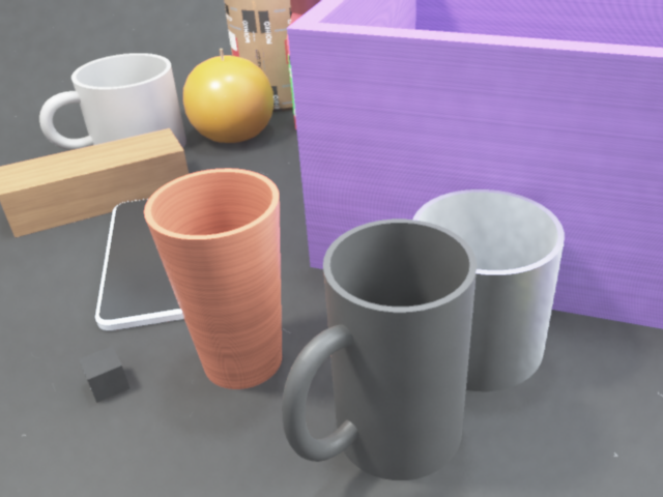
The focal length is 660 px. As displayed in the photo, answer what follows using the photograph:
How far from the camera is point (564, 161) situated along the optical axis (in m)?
0.361

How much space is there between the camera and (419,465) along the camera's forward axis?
32.2 centimetres

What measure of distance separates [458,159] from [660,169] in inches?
4.31

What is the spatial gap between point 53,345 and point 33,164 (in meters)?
0.184

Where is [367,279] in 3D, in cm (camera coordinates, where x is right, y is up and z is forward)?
(1.8, -1.5, 33.0)

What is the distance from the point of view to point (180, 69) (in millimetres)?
806

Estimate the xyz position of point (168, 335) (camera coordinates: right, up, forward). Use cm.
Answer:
(-10.3, -5.5, 42.5)

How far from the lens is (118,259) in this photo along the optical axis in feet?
1.580

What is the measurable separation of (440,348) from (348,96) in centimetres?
17.3

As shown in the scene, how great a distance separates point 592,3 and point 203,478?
46.8 cm

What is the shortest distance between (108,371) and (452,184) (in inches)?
8.86

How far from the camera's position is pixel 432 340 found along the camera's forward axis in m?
0.274

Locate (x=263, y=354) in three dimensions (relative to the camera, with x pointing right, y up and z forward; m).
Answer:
(-0.038, -0.060, 0.374)

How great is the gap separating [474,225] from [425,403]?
139mm

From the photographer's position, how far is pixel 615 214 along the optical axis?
36.9 cm

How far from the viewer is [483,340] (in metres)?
0.347

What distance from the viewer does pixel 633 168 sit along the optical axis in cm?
35.0

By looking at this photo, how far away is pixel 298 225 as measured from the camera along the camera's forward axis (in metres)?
0.519
